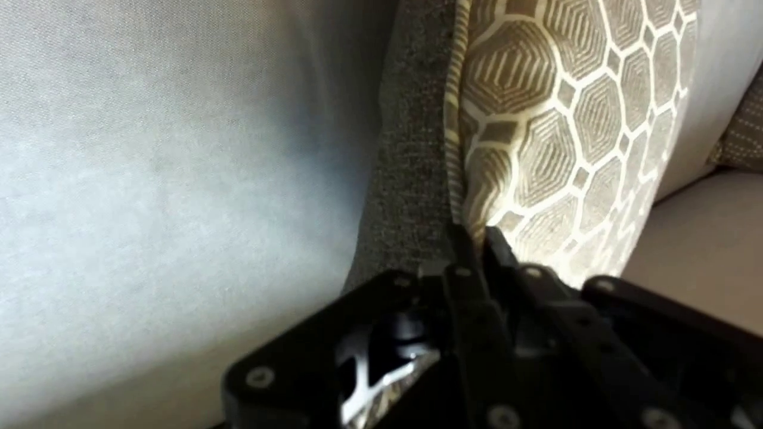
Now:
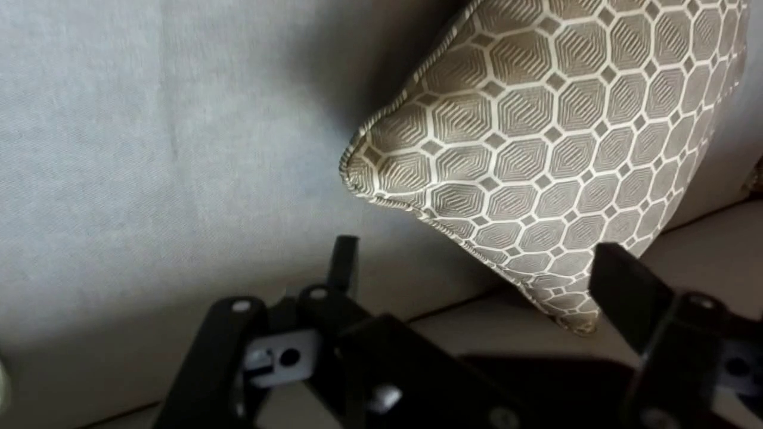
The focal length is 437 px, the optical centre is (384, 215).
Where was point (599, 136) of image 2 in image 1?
hidden
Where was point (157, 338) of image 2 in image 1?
out of view
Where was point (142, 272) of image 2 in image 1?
out of view
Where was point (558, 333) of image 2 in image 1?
hidden
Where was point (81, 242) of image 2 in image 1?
out of view
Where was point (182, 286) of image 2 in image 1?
out of view
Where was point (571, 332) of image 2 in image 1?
hidden
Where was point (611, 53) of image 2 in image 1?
hidden
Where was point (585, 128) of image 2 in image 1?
hidden
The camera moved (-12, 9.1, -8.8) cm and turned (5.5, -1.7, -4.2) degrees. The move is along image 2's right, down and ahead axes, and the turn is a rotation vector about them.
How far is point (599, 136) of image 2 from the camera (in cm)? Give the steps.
Match in image 1: hidden, so can't triangulate
Estimated depth ≈ 38.1 cm
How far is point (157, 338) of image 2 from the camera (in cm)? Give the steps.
Match in image 1: out of view, so can't triangulate
Estimated depth ≈ 39.0 cm
